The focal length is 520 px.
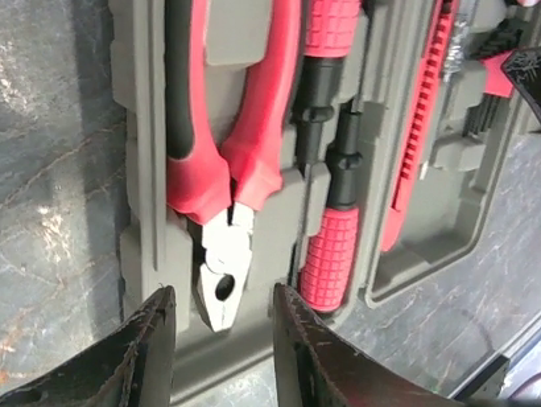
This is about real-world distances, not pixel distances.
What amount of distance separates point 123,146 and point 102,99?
1.8 cm

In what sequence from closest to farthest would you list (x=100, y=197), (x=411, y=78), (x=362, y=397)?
(x=362, y=397)
(x=100, y=197)
(x=411, y=78)

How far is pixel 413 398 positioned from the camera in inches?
2.83

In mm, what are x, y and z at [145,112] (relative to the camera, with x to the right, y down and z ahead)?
(-35, -25, 145)

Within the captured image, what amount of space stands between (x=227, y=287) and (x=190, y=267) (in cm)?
2.8

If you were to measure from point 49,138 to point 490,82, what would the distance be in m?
0.239

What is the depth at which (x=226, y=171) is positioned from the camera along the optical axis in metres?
0.171

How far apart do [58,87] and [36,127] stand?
1.3 cm

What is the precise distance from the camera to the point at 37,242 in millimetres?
161

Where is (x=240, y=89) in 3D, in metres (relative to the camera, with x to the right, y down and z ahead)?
(-0.011, -0.040, 0.186)

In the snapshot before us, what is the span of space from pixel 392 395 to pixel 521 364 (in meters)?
0.672

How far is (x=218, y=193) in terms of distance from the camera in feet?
0.566

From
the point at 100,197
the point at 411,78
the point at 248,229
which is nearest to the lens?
the point at 100,197

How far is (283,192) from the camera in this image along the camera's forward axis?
0.203 meters

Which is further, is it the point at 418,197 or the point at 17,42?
the point at 418,197

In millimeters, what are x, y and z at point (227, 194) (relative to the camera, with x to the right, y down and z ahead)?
(-15, -3, 177)

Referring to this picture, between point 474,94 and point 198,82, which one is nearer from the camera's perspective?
point 198,82

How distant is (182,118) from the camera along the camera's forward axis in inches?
6.08

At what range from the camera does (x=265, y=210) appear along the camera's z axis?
20.1 cm

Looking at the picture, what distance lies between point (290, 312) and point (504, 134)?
0.834 feet

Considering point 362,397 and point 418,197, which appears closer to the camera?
point 362,397

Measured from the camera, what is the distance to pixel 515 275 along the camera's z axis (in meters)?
0.513

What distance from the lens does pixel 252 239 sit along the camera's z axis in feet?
0.659
